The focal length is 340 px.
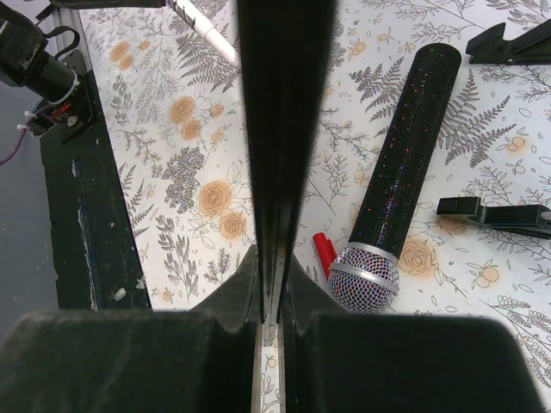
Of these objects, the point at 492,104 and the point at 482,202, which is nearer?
the point at 482,202

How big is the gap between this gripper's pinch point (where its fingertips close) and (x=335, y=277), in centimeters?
10.5

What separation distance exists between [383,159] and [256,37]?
0.24 meters

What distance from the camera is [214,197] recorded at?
362 millimetres

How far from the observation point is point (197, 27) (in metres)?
0.18

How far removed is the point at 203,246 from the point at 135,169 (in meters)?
0.16

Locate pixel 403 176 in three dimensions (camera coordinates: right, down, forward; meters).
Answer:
(0.095, -0.025, 0.250)

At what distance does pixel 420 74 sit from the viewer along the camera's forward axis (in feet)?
0.90

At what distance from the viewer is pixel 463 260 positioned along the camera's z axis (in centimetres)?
24.8

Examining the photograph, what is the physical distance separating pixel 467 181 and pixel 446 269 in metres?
0.07

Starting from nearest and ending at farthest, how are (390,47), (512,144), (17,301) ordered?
(512,144)
(390,47)
(17,301)

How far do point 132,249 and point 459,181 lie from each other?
33.8cm

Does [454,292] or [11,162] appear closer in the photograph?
[454,292]

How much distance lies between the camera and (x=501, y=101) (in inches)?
10.93

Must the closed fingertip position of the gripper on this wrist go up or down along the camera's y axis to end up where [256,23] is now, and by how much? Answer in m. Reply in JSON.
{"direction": "up", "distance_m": 0.040}

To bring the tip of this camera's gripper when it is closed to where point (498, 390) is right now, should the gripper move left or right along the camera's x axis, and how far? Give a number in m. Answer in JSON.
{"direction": "right", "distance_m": 0.022}

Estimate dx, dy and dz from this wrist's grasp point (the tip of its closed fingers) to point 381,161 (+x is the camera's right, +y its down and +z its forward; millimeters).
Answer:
(84, -58, 115)

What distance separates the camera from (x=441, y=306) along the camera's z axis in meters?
0.24

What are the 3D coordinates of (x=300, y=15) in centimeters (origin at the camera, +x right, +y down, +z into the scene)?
(0.3, -2.2, 3.7)

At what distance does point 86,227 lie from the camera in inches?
16.75

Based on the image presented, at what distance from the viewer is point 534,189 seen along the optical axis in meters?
0.25

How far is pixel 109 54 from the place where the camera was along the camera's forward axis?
55.2 centimetres

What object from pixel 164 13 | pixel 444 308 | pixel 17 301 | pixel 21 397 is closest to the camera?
pixel 21 397

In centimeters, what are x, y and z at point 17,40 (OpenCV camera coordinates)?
(-34.0, -22.5, 44.1)

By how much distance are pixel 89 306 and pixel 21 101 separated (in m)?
0.47

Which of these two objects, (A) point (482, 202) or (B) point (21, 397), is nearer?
(B) point (21, 397)

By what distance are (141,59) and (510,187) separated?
50.4cm
